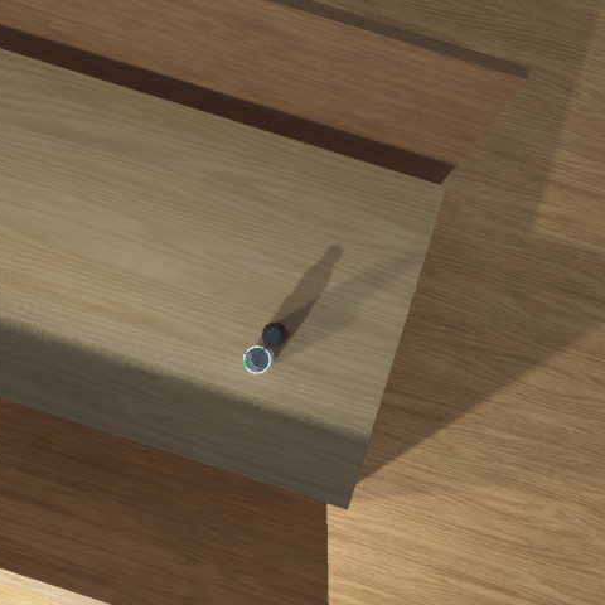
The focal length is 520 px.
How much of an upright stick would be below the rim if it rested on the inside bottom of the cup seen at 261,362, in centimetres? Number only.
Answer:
8.9
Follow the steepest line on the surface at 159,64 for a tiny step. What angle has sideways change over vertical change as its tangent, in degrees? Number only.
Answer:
0
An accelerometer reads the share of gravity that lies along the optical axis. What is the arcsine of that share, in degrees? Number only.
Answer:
86
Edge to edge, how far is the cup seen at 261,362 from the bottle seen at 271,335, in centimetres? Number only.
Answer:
0.9
